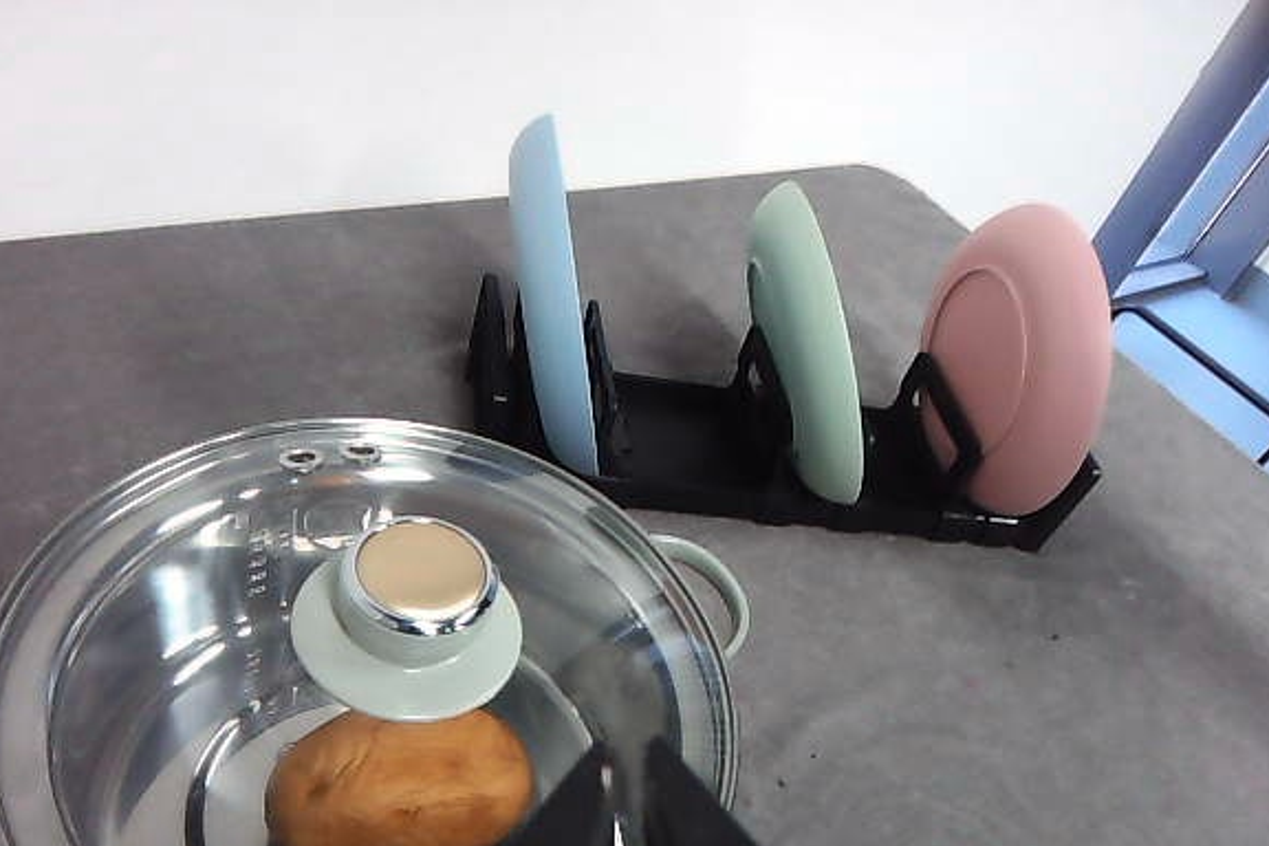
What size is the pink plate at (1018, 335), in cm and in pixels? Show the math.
True span: about 17.8 cm
Opposite edges: (985, 224), (1066, 482)
Span in pixels = sqrt((1066 - 985)^2 + (482 - 224)^2) = 270 px
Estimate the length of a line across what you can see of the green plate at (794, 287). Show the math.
True span: about 18.6 cm
Opposite edges: (770, 192), (839, 501)
Span in pixels = sqrt((839 - 770)^2 + (501 - 192)^2) = 317 px
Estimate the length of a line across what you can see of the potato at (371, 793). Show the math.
True span: about 9.4 cm
Opposite edges: (267, 795), (531, 790)
Span in pixels = sqrt((531 - 267)^2 + (795 - 790)^2) = 264 px
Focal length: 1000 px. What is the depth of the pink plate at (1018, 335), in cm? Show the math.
Depth = focal length * true span / span in pixels = 1000 * 17.8 / 270 = 65.9 cm
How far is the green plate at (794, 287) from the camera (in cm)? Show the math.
Depth = focal length * true span / span in pixels = 1000 * 18.6 / 317 = 58.7 cm
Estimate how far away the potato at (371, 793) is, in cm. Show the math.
Depth = focal length * true span / span in pixels = 1000 * 9.4 / 264 = 35.6 cm
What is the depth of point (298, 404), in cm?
61.1
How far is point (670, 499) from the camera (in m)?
0.632
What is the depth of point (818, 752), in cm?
54.1
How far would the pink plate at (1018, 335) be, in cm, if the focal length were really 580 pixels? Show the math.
Depth = focal length * true span / span in pixels = 580 * 17.8 / 270 = 38.2 cm
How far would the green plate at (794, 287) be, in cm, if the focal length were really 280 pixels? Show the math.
Depth = focal length * true span / span in pixels = 280 * 18.6 / 317 = 16.4 cm
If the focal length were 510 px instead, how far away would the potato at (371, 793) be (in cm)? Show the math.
Depth = focal length * true span / span in pixels = 510 * 9.4 / 264 = 18.2 cm
